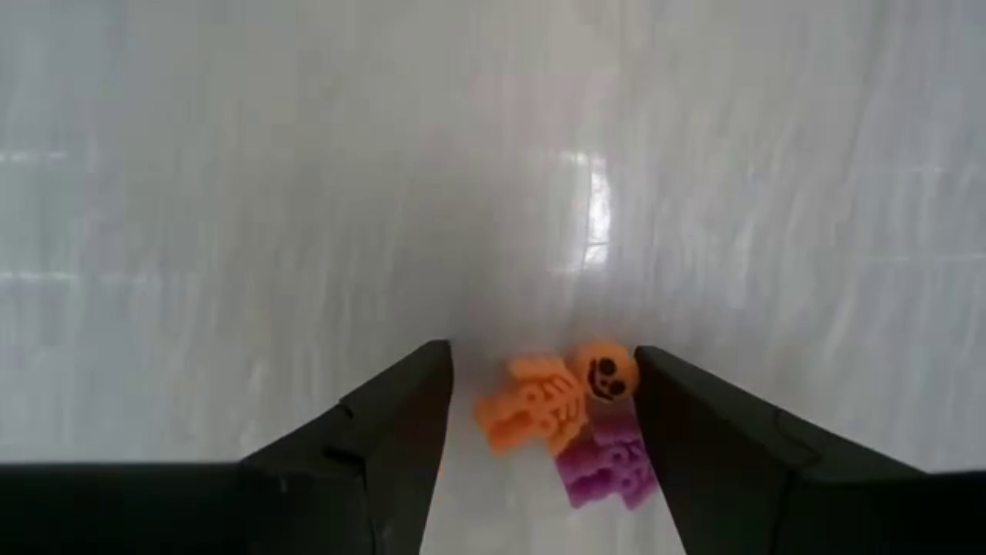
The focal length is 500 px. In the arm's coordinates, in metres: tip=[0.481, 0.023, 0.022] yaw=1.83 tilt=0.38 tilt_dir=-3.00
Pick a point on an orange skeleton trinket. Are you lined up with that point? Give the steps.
Orange skeleton trinket: pixel (549, 404)
Going straight down, the gripper lands at: (542, 364)
Gap right in the picture ≈ -0.001 m
Gap up in the picture ≈ -0.006 m
Picture right, in the arm's axes = (cos(yaw), sin(yaw)) = (cos(1.83), sin(1.83)) = (-0.256, 0.967)
Picture up, in the arm's axes = (-sin(yaw), cos(yaw)) = (-0.967, -0.256)
Move = gap right × picture right + gap up × picture up = -0.001 × (-0.256, 0.967) + (-0.006) × (-0.967, -0.256) = (0.006, 0.001) m
New position = tip + move = (0.481, 0.023) + (0.006, 0.001) = (0.487, 0.024) m
Distance to move = √(0.006² + 0.001²) = 0.006 m
Lined up (within 0.02 m)? 0.006 < 0.02, so yes
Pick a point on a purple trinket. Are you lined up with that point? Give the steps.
Purple trinket: pixel (606, 466)
Going straight down, the gripper lands at: (542, 364)
Gap right in the picture ≈ 0.012 m
Gap up in the picture ≈ -0.020 m
Picture right, in the arm's axes = (cos(yaw), sin(yaw)) = (cos(1.83), sin(1.83)) = (-0.256, 0.967)
Picture up, in the arm's axes = (-sin(yaw), cos(yaw)) = (-0.967, -0.256)
Move = gap right × picture right + gap up × picture up = 0.012 × (-0.256, 0.967) + (-0.020) × (-0.967, -0.256) = (0.016, 0.017) m
New position = tip + move = (0.481, 0.023) + (0.016, 0.017) = (0.497, 0.040) m
Distance to move = √(0.016² + 0.017²) = 0.023 m
Lined up (within 0.02 m)? 0.023 ≥ 0.02, so no
